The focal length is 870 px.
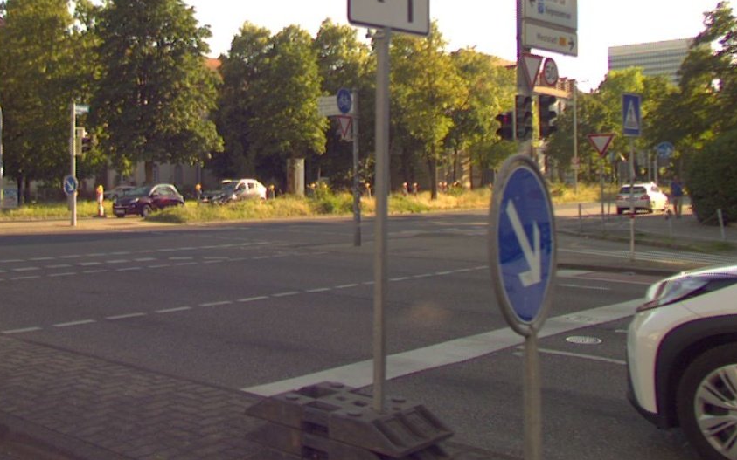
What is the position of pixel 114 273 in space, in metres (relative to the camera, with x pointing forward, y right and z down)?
(14.14, -4.20, 0.74)

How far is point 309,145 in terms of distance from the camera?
70436 millimetres

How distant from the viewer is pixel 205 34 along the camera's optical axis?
6011 centimetres

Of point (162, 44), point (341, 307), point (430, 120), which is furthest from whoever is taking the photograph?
point (162, 44)

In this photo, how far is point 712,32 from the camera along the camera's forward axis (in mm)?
50617

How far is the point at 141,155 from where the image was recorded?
179ft

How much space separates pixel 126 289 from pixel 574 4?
11.2 metres

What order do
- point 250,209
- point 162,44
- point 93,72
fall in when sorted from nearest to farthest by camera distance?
point 250,209
point 162,44
point 93,72

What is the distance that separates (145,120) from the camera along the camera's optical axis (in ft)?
180

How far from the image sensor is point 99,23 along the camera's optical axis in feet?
187

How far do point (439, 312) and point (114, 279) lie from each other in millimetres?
5346

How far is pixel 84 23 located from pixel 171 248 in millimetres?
47375

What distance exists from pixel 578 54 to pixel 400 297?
846cm

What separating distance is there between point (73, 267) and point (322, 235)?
43.8 feet

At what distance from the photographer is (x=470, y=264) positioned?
17684mm

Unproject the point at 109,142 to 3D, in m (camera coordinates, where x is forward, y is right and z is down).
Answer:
(57.77, -17.67, -5.76)

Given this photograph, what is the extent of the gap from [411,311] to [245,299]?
6.82 feet

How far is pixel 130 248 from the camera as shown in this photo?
2007 cm

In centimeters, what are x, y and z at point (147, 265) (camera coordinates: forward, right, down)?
(1577, -406, 67)

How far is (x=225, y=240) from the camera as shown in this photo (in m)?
24.0

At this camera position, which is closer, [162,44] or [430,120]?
[430,120]

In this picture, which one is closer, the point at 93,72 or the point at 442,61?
the point at 442,61

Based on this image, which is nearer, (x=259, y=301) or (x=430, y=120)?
(x=259, y=301)
